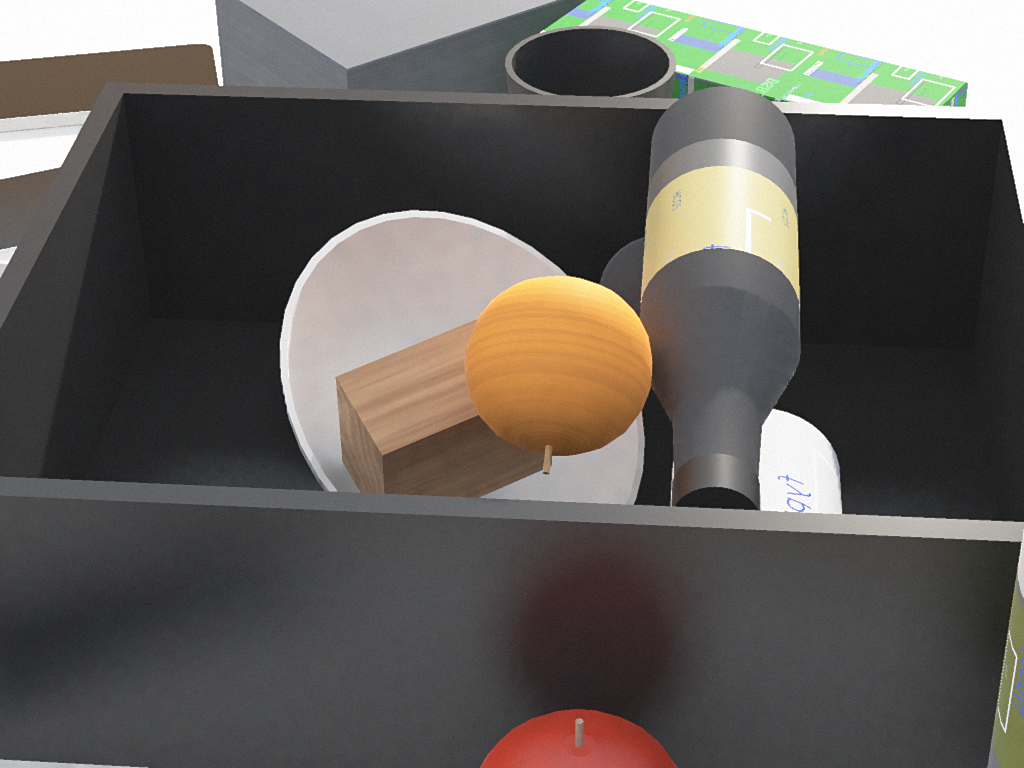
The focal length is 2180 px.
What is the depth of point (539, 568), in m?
0.713
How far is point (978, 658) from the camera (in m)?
0.718
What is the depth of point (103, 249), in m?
0.935
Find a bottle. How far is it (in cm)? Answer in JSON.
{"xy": [721, 286], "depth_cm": 78.9}
